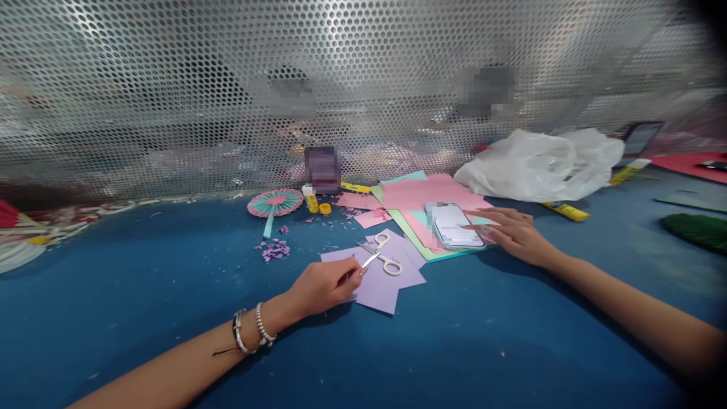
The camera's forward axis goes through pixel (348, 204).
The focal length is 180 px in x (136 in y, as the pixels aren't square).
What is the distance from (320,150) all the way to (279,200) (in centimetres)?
21.0

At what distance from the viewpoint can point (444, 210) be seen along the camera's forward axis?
0.398 m

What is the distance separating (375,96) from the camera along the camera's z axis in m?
0.767

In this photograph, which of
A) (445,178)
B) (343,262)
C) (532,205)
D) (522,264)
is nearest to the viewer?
(343,262)

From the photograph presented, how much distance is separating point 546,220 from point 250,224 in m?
0.668

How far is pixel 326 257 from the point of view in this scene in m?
0.325

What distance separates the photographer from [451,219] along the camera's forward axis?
36.9 centimetres

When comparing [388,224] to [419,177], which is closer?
[388,224]

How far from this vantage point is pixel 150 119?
1.877 feet

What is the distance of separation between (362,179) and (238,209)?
365 mm

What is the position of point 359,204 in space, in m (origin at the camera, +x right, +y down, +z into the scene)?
(0.028, 0.000, 0.456)

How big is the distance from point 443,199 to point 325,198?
1.004 feet

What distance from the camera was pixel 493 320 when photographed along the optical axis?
0.230m

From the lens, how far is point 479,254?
1.031ft

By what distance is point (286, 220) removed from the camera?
42.3 cm

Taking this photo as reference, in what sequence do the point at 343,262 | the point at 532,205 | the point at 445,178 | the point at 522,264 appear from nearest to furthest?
the point at 343,262
the point at 522,264
the point at 532,205
the point at 445,178

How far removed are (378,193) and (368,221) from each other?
135 mm

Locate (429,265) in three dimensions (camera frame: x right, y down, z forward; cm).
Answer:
(13.7, 13.7, 30.0)

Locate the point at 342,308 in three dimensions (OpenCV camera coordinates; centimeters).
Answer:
(-0.9, 19.6, 25.1)

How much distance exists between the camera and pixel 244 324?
0.203m

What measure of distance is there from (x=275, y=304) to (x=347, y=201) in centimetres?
31.6

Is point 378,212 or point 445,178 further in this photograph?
point 445,178

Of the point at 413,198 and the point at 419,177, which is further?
the point at 419,177
